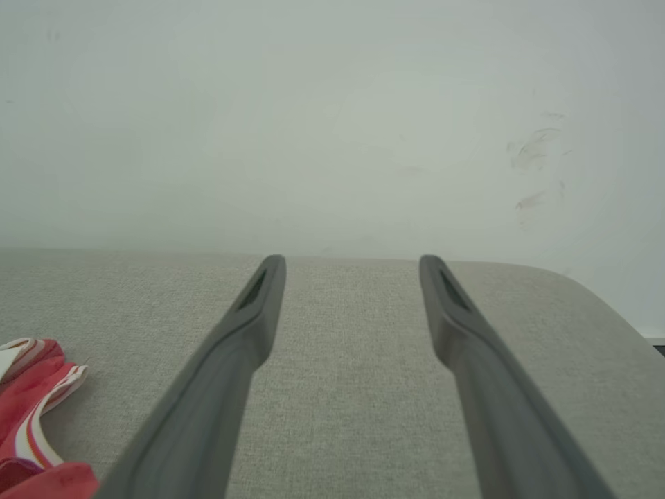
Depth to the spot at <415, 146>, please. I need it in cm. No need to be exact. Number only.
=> 54
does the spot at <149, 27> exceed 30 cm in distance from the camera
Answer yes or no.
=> Yes.
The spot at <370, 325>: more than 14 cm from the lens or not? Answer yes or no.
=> Yes.
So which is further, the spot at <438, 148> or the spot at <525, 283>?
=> spot at <438, 148>
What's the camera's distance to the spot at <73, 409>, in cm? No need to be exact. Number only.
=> 22
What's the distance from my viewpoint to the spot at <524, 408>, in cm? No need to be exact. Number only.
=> 6
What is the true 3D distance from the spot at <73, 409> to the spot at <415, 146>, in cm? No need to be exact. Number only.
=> 52
